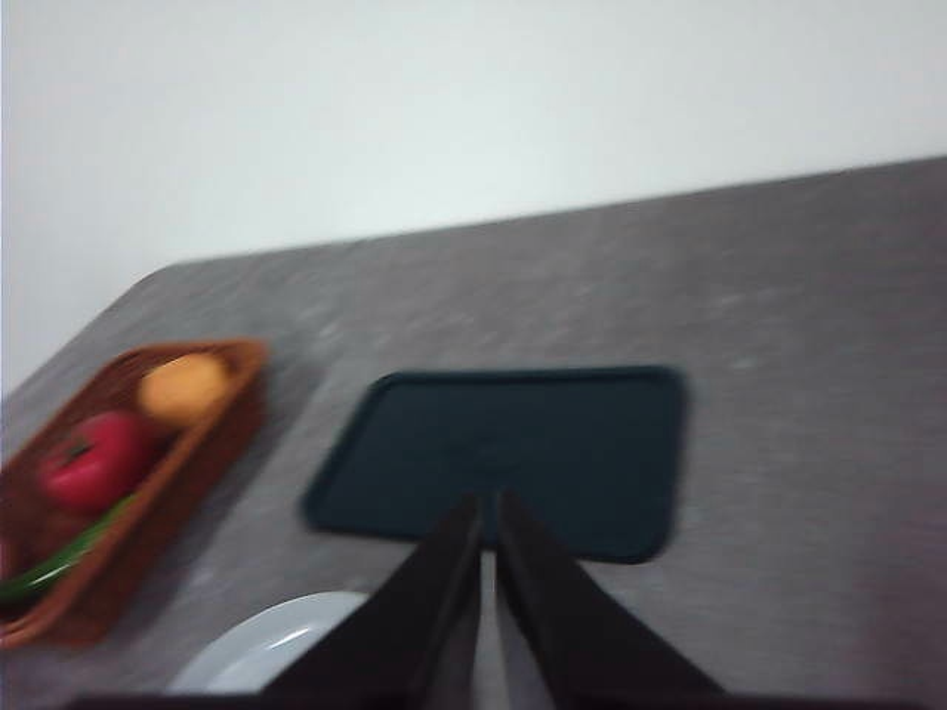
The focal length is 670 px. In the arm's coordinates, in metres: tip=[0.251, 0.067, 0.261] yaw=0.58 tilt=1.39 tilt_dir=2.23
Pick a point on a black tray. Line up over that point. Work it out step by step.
Black tray: pixel (503, 451)
Where the gripper would land: below the picture
Offset right in the picture ~ -0.066 m
Offset up in the picture ~ 0.274 m
Picture right, in the arm's axes = (cos(yaw), sin(yaw)) = (cos(0.58), sin(0.58)) = (0.836, 0.548)
Picture up, in the arm's axes = (-sin(yaw), cos(yaw)) = (-0.548, 0.836)
Move = offset right * picture right + offset up * picture up = -0.066 * (0.836, 0.548) + 0.274 * (-0.548, 0.836) = (-0.205, 0.193) m
Goal = tip + move = (0.251, 0.067) + (-0.205, 0.193) = (0.046, 0.260) m
Distance to move = sqrt((-0.205)**2 + 0.193**2) = 0.282 m
Lined up before the move (within 0.02 m)? 0.282 >= 0.02, so no
